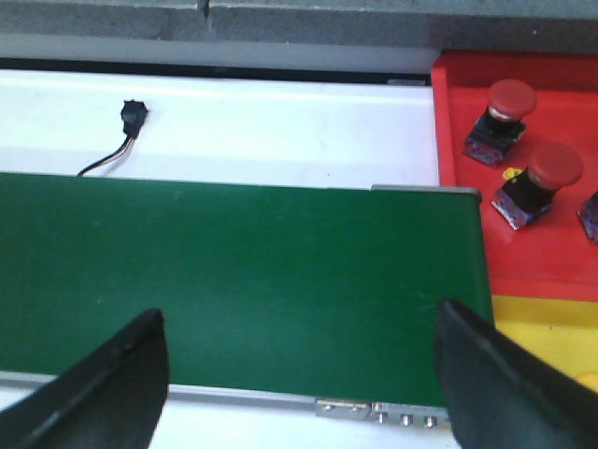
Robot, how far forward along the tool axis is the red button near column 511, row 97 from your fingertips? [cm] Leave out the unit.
27.9
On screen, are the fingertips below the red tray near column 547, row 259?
yes
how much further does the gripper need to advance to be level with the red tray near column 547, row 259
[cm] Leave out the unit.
24.5
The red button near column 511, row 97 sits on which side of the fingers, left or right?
right
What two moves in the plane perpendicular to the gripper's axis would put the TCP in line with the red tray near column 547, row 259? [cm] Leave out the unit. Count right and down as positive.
20.0, 9.7
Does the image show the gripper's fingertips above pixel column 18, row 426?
yes
